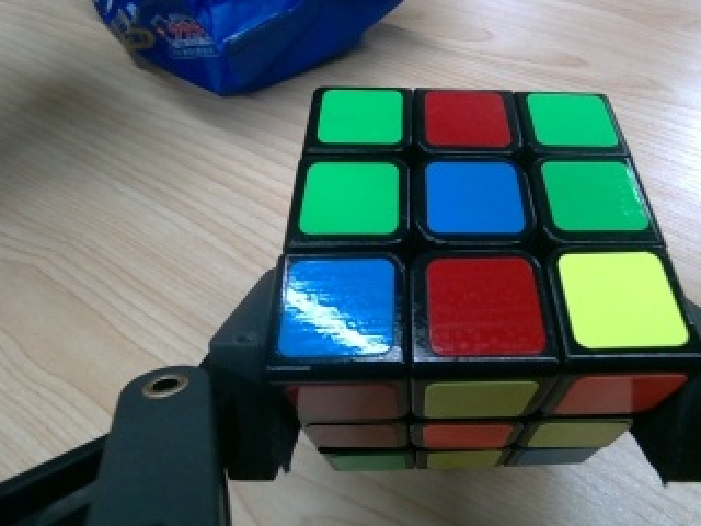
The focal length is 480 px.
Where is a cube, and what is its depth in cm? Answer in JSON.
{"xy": [474, 198], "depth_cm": 7.6}
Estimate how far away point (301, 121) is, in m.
0.212
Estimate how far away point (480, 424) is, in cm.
7.5
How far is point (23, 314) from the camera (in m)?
0.161
